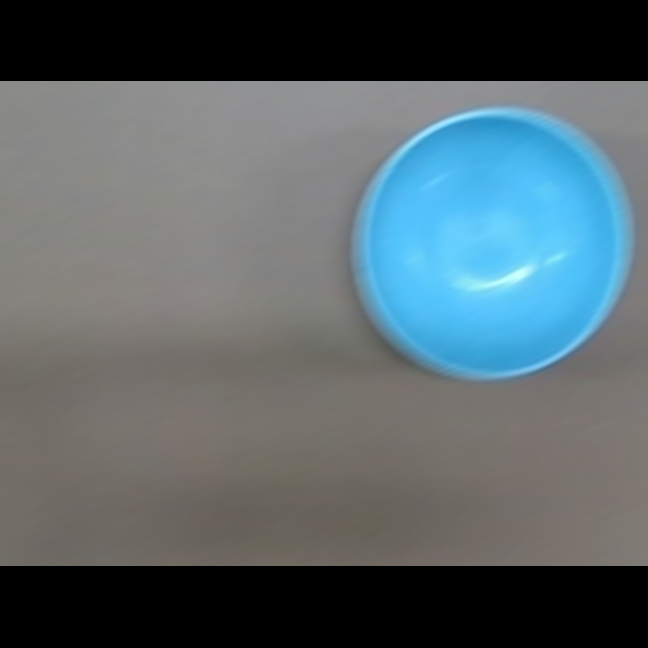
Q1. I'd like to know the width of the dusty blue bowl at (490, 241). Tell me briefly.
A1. Close to 135 mm.

